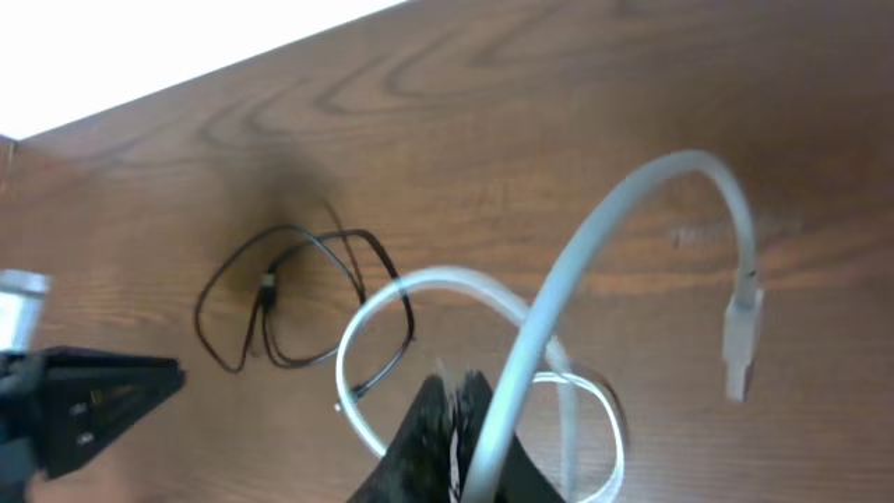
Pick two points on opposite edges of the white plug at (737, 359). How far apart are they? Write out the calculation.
Real span ≈ 6.4 cm
Endpoints: (733, 400), (744, 307)
Apparent span = sqrt((744 - 733)^2 + (400 - 307)^2) = 94 px
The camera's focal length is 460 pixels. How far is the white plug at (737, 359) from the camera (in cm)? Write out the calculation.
Distance = focal length * real span / apparent span = 460 * 6.4 / 94 = 31.3 cm
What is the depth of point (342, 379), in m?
0.427
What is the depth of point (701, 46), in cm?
36.7
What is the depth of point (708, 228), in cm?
33.3
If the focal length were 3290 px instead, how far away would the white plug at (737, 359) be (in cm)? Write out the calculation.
Distance = focal length * real span / apparent span = 3290 * 6.4 / 94 = 224.0 cm
